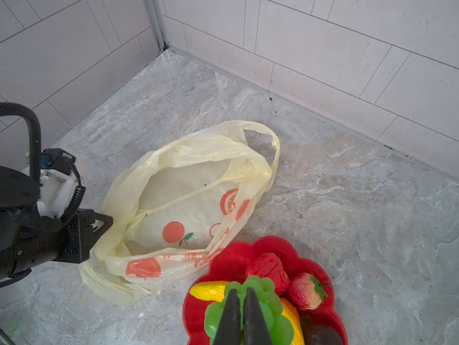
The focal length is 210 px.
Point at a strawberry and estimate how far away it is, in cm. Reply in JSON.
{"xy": [307, 292], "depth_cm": 33.2}
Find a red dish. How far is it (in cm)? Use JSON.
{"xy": [228, 265], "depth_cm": 37.5}
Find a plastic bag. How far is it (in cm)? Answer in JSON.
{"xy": [181, 202], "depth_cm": 46.1}
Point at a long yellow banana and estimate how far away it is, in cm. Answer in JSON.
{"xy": [208, 290], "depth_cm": 31.9}
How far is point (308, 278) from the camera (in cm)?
34.3
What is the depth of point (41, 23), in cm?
45.6
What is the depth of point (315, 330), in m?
0.307
